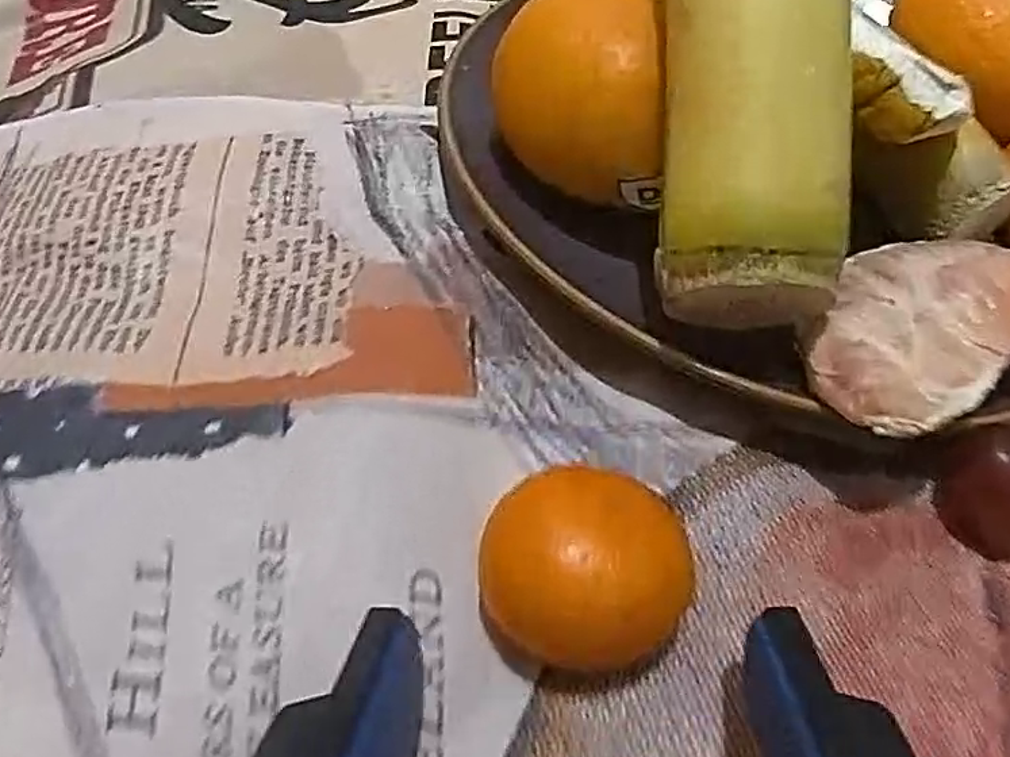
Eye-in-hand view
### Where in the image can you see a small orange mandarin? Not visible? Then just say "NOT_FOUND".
column 587, row 569

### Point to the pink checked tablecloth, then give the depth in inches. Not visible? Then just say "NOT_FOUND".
NOT_FOUND

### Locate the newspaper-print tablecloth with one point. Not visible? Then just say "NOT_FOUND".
column 46, row 306

